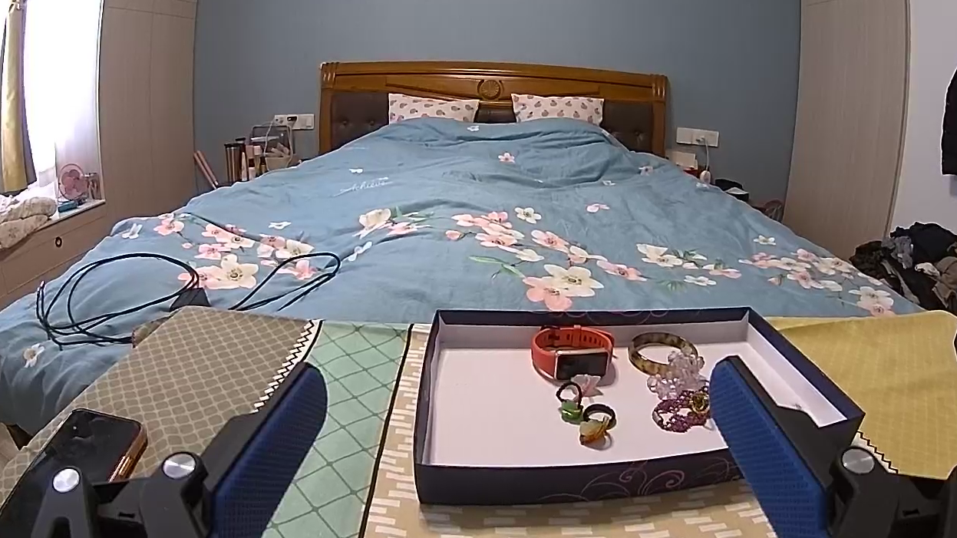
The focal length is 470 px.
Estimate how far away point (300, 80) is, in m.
2.352
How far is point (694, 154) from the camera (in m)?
2.496
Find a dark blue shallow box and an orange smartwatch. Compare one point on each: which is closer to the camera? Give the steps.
Dark blue shallow box: at (493, 442), depth ≈ 28.2 cm
Orange smartwatch: at (552, 362), depth ≈ 35.1 cm
Comparison: 28.2 < 35.1
Closer: dark blue shallow box
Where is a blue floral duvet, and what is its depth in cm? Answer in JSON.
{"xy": [433, 213], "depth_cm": 93.5}
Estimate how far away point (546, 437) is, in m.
0.290
